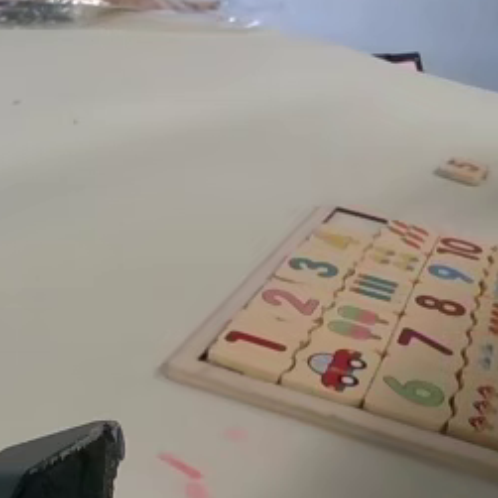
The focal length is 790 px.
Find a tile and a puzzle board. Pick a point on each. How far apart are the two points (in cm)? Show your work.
Tile: pixel (411, 393), depth ~ 28.0 cm
Puzzle board: pixel (401, 334), depth ~ 31.8 cm
Gap across the image ~ 2.2 cm
Depth gap = 31.8 - 28.0 = 3.8 cm
Distance = sqrt(gap across the image**2 + depth gap**2) = sqrt(2.2**2 + 3.8**2) = 4.4 cm
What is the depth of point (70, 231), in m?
0.355
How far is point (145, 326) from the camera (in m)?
0.295
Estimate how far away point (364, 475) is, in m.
0.242
